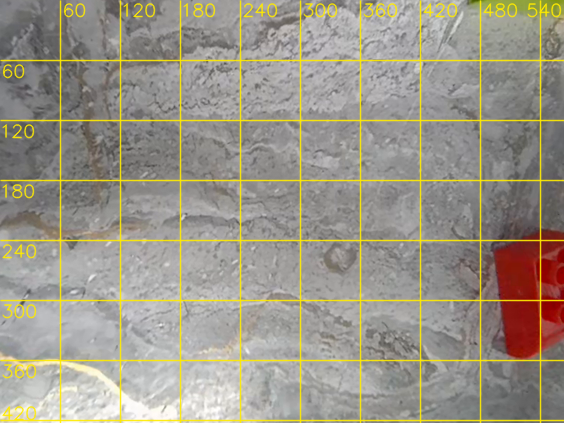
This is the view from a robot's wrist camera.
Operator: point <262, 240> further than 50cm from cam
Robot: No
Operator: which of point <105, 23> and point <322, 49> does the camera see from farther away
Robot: point <322, 49>
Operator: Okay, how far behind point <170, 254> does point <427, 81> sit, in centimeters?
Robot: 4.7
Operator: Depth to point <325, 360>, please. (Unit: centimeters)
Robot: 21.1
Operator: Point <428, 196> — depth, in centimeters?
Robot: 22.7
